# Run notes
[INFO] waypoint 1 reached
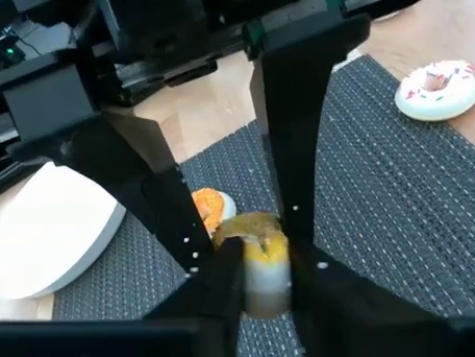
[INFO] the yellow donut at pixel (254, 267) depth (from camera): 89 mm.
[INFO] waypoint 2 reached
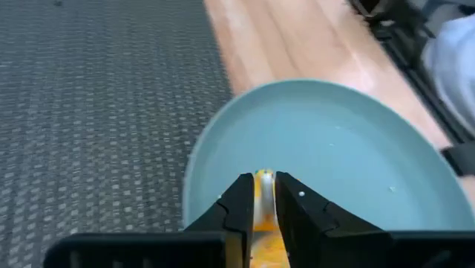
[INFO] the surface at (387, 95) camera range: 234 mm.
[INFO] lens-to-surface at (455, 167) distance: 196 mm.
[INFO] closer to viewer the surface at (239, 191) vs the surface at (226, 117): The surface at (239, 191).
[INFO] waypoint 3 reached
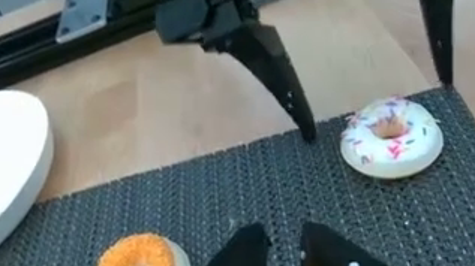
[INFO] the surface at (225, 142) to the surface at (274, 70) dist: 67 mm.
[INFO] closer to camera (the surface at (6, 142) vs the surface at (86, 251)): The surface at (86, 251).
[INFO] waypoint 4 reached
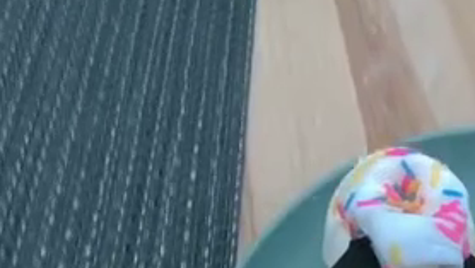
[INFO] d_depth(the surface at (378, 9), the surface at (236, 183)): 40 mm.
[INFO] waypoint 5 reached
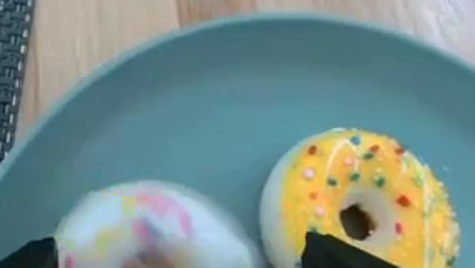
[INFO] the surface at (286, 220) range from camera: 131 mm.
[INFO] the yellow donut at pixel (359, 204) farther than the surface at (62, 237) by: 32 mm.
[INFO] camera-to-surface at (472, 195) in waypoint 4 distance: 173 mm.
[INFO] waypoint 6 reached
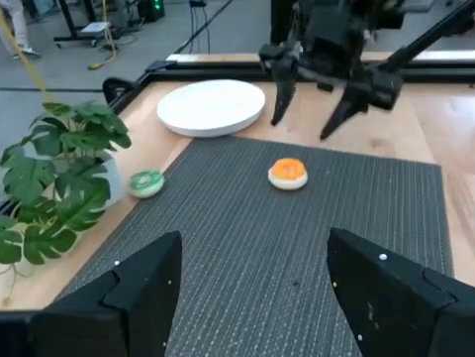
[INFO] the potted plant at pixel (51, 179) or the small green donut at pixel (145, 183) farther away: The small green donut.
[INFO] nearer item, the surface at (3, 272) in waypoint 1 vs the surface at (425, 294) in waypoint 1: The surface at (425, 294) in waypoint 1.
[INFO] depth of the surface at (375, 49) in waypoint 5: 168 mm.
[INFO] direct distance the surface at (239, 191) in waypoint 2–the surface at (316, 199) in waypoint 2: 25 mm.
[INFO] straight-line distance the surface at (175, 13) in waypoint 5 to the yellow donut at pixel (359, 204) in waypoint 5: 78 mm.
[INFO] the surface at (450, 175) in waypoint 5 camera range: 175 mm.
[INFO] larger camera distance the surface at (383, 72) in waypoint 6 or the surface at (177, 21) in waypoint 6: The surface at (177, 21) in waypoint 6.
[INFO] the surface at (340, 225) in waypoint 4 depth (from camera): 107 mm.
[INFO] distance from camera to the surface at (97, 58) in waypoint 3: 438 mm.
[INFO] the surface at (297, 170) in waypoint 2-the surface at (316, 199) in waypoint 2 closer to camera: The surface at (316, 199) in waypoint 2.
